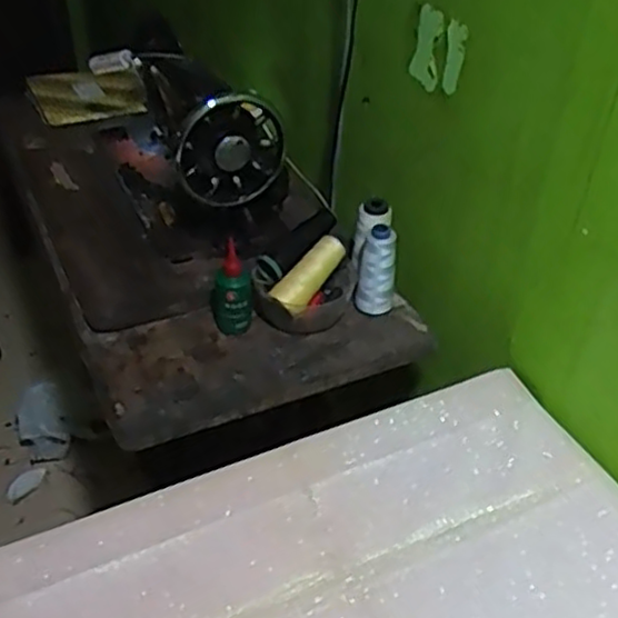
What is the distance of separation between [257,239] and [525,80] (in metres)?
0.40

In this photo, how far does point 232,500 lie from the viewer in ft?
2.31

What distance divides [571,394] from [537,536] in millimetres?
164

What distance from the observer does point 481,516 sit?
70.0cm

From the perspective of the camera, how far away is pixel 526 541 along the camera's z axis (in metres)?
0.68

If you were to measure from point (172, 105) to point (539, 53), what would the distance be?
0.56m

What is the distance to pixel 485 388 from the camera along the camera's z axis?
81.4cm

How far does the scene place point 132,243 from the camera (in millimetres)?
992

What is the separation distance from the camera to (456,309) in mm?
914

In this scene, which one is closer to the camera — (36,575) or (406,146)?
(36,575)

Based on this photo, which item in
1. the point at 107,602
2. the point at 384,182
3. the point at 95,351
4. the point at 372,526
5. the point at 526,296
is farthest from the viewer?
the point at 384,182

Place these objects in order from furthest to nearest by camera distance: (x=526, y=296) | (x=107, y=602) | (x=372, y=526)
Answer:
(x=526, y=296) > (x=372, y=526) > (x=107, y=602)

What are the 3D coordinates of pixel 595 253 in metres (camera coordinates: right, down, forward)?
(0.259, -0.050, 0.689)

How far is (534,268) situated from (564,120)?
161 mm

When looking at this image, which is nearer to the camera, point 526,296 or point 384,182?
point 526,296

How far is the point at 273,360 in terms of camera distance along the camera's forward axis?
0.86 metres

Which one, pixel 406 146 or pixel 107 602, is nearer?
pixel 107 602

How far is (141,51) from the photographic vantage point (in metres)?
1.03

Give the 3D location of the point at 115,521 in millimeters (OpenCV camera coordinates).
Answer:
(-175, 192, 682)

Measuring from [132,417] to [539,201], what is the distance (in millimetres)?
468

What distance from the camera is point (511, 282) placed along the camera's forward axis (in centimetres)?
82.3

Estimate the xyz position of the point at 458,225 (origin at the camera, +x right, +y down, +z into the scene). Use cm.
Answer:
(17.7, -9.9, 90.5)

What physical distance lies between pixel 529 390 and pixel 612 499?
0.508 ft
